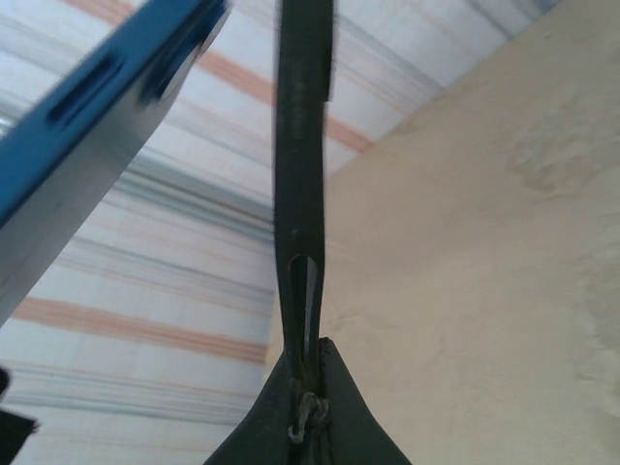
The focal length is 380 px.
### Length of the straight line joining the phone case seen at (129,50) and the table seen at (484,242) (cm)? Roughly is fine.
Approximately 33 centimeters.

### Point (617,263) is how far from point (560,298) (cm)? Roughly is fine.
I'd say 4 centimeters.

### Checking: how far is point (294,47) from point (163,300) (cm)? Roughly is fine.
Around 63 centimeters, point to point.

